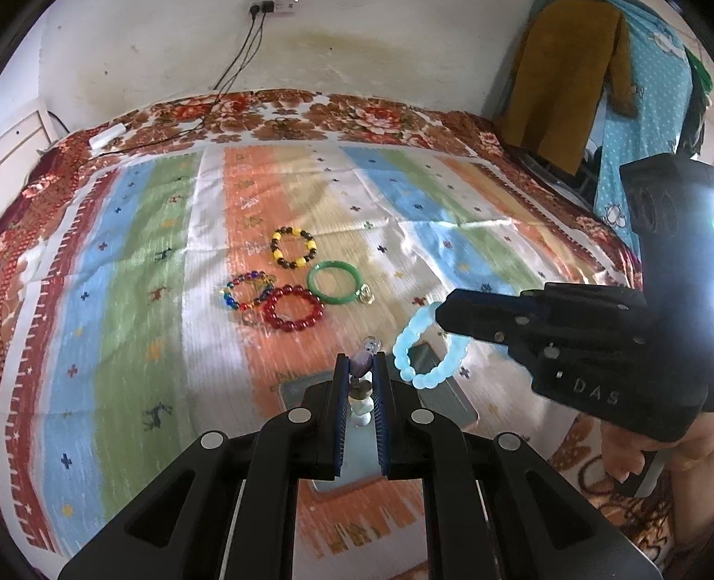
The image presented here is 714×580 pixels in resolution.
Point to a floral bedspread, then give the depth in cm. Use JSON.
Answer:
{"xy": [355, 113], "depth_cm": 88.3}

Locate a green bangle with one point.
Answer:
(333, 283)

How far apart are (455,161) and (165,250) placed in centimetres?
91.9

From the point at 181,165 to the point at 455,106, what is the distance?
1215 mm

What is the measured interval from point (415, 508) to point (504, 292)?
36.1 cm

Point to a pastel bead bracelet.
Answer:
[362, 395]

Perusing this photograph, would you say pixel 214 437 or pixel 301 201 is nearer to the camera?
pixel 214 437

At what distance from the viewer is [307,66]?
799mm

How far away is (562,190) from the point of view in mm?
924

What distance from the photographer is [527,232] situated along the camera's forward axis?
620 millimetres

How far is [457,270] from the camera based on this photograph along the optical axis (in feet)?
1.484

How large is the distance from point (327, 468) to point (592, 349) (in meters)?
0.103

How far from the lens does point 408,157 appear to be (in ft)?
2.567

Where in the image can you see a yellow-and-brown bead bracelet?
(293, 247)

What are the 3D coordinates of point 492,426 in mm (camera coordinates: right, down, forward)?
(144, 145, 250)

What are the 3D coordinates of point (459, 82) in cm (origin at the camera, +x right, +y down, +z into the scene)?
(47.8, -98.3, 100.1)

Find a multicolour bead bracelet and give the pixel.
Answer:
(246, 291)

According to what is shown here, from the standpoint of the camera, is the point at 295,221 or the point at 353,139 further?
the point at 353,139

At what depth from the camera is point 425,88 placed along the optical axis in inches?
39.19

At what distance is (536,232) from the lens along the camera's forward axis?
0.635m

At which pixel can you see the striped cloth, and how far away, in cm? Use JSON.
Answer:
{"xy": [148, 267], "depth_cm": 31.8}

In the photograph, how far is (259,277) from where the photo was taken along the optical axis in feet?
1.165
